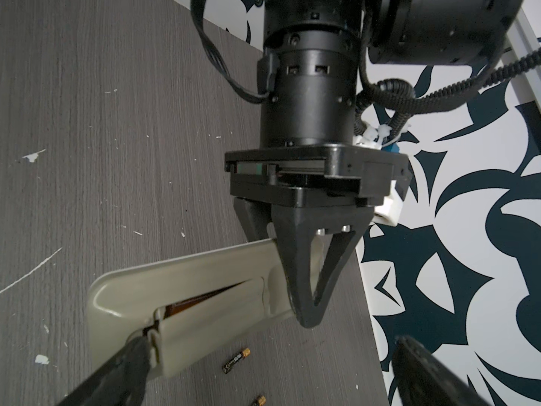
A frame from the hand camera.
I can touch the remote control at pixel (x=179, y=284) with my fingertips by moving 4 cm left, 1 cm up and 3 cm forward.
